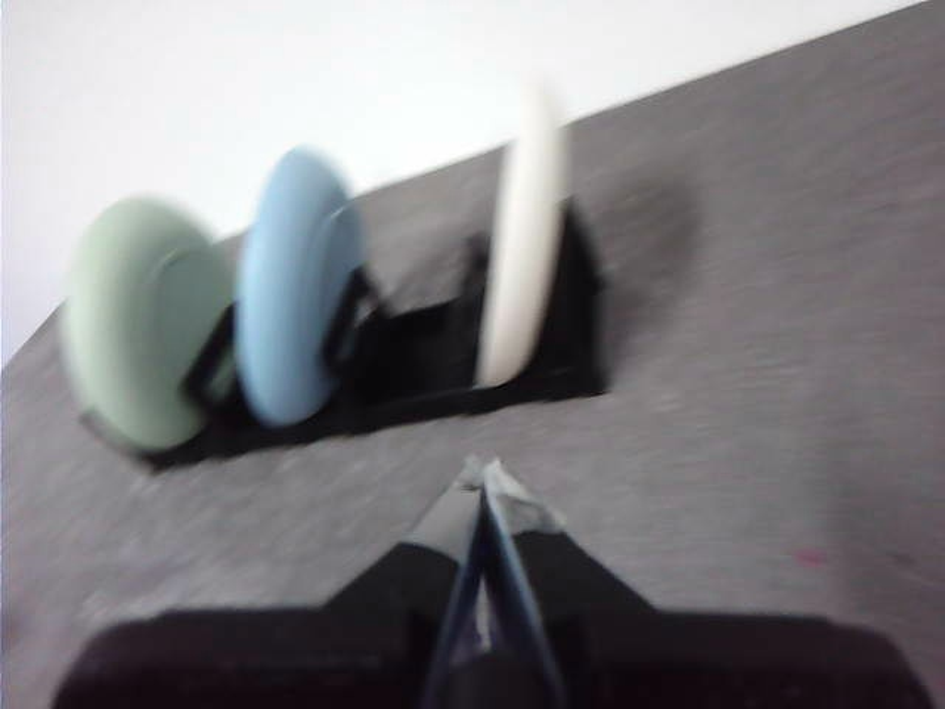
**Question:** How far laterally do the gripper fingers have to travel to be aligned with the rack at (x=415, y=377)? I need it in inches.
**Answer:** Around 2.0 inches to the left.

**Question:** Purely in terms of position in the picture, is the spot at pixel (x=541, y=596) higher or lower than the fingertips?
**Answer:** In the picture, the spot at pixel (x=541, y=596) appears lower than the fingertips.

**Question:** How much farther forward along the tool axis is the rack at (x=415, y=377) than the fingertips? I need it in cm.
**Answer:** The rack at (x=415, y=377): 35.0 centimetres.

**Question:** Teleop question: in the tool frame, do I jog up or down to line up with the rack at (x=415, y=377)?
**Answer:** The gripper should go down.

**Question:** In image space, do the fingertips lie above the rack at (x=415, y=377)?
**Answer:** No.

